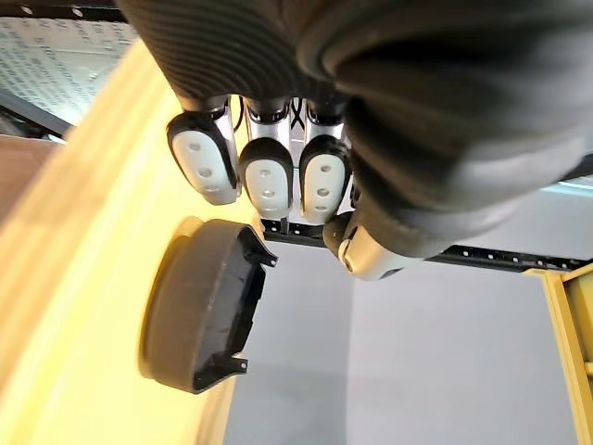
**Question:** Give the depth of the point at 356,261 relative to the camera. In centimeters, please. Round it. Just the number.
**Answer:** 10

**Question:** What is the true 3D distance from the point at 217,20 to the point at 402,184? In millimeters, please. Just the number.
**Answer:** 52

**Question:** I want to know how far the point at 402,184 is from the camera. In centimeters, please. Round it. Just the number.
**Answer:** 6

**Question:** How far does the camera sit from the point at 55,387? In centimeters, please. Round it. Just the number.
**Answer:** 11

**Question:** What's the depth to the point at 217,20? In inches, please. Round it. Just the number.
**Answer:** 2

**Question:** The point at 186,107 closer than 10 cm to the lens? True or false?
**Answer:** true

